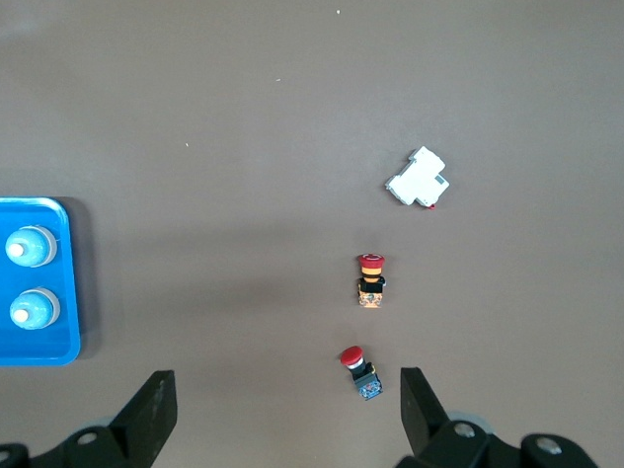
**Question:** Locate the tray and estimate the distance from the camera (millimeters).
**Answer:** (25, 216), 589 mm

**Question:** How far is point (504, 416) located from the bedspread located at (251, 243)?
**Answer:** The camera can't see the bedspread from here.

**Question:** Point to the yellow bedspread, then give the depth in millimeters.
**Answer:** No yellow bedspread in view, so I can't say.

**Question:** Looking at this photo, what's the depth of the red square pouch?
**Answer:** I can't tell, because I don't see any red square pouch.

**Question:** what depth is point (537, 437) at
**Answer:** 100 mm, roughly.

